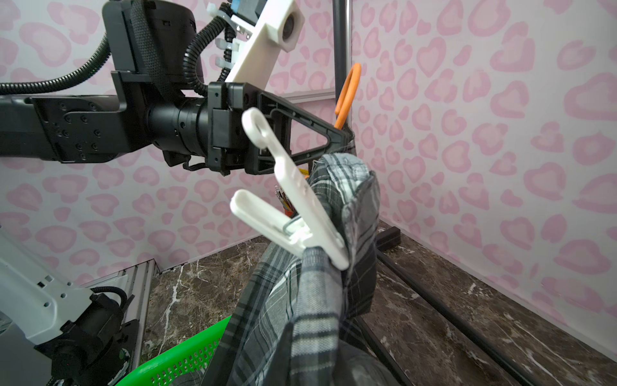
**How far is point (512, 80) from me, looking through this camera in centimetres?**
40.5

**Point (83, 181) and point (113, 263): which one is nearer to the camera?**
point (83, 181)

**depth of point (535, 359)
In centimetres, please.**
36.0

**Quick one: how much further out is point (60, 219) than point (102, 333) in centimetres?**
19.3

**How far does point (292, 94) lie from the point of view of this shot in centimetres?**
69.4

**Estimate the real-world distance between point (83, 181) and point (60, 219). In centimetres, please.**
10.5

